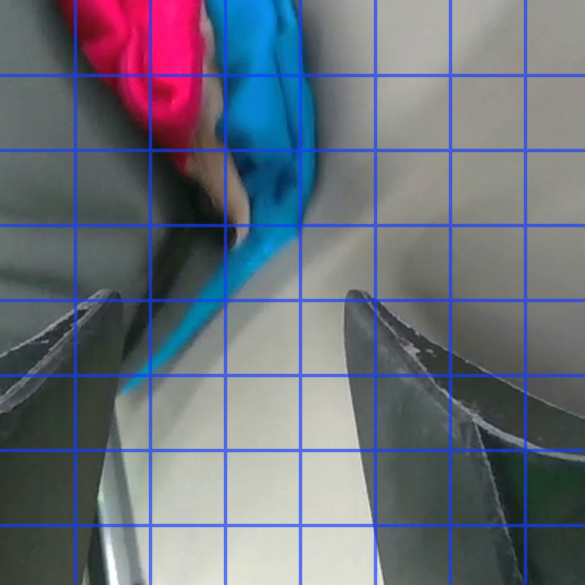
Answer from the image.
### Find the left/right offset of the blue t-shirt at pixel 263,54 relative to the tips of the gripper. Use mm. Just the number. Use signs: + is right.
+8

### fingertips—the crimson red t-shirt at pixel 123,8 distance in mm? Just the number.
97

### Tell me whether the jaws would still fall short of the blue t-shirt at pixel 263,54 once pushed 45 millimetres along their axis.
Yes.

